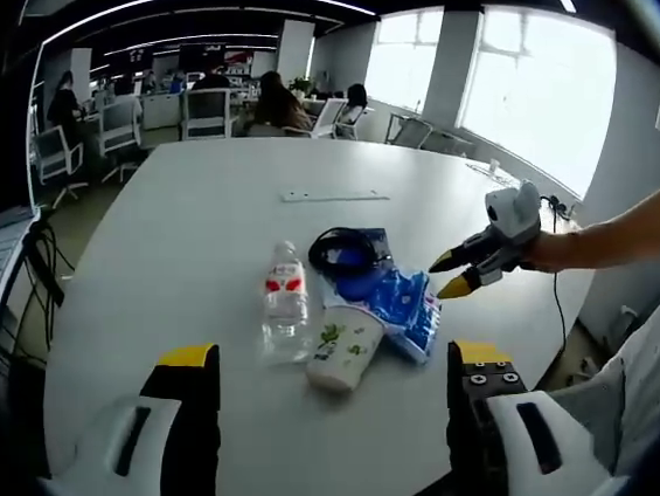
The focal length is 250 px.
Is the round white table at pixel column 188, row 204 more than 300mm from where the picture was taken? Yes
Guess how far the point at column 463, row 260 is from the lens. 356mm
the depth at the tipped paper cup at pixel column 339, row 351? 225mm
